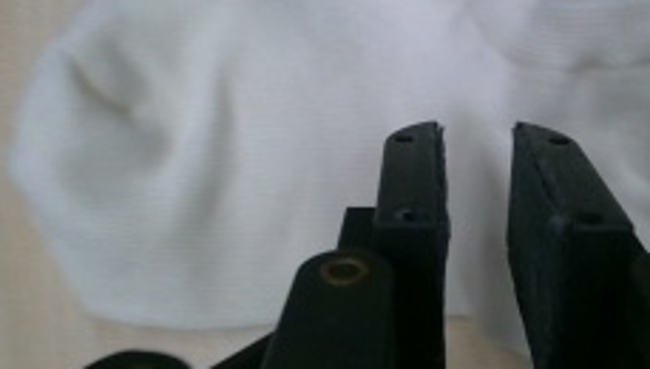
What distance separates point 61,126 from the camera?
0.15 metres

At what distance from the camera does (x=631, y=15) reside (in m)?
0.13

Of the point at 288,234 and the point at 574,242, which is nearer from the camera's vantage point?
the point at 574,242

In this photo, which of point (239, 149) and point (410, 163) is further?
point (239, 149)

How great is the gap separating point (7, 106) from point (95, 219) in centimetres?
3.7

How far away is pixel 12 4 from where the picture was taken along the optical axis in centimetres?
16.1

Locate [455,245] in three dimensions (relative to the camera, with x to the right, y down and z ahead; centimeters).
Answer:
(2.6, 1.2, 12.0)

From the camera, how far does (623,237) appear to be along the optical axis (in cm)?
6.6

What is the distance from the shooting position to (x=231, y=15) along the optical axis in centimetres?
14.9

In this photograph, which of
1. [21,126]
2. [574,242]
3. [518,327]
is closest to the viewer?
[574,242]

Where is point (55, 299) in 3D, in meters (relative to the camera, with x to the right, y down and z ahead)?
(-0.060, 0.025, 0.151)

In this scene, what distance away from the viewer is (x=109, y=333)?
14.8 cm

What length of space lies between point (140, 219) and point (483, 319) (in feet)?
0.26

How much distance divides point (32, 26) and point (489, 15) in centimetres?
11.1

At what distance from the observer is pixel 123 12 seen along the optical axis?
0.15 m

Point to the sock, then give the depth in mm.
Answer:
(282, 157), 144 mm

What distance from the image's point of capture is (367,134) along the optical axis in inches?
5.52
